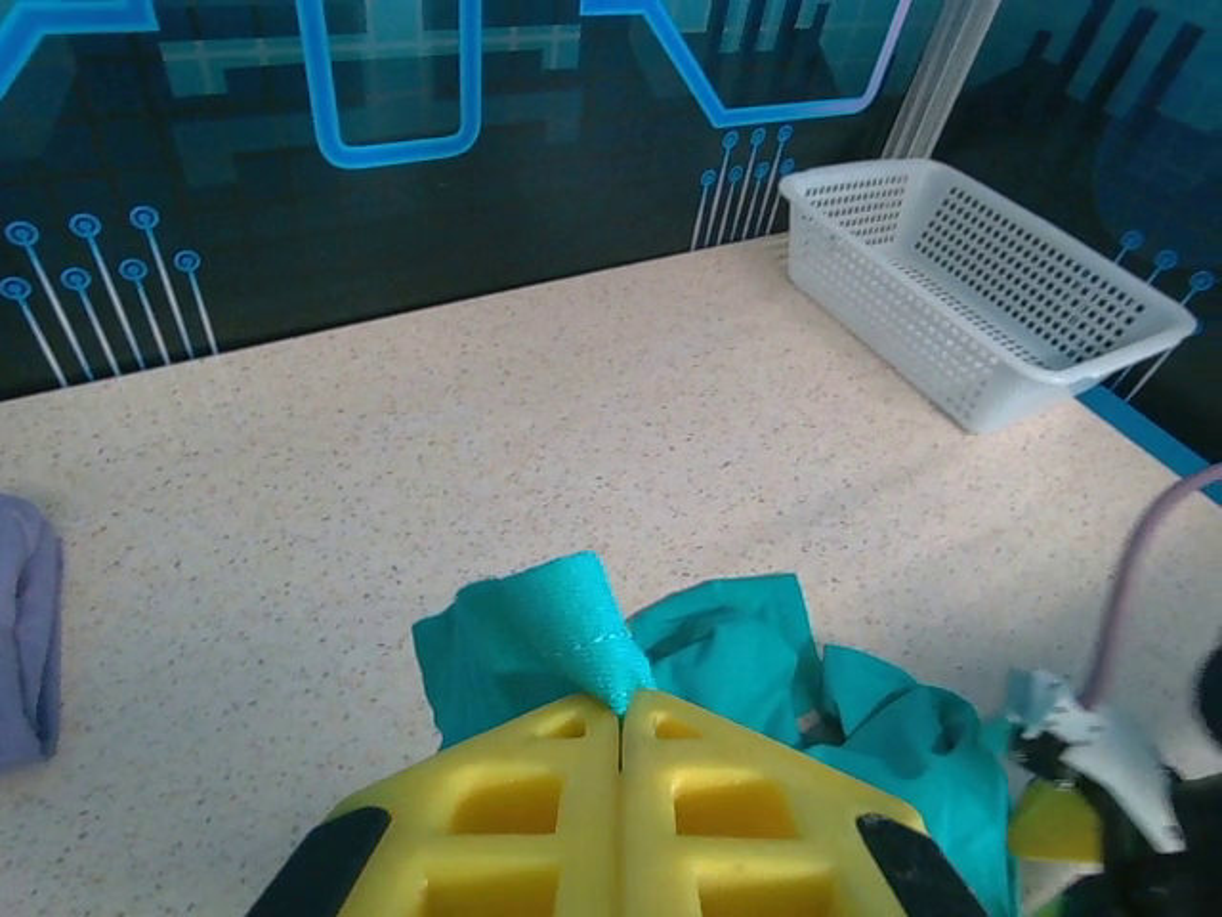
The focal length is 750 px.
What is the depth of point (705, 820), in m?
0.072
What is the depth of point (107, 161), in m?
0.494
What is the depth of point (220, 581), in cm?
47.5
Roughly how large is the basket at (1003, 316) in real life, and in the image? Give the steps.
Real span ≈ 34.4 cm
Edge pixels: (781, 183), (1096, 381)
Span in pixels = √((1096 - 781)² + (381 - 183)²) = 372 px
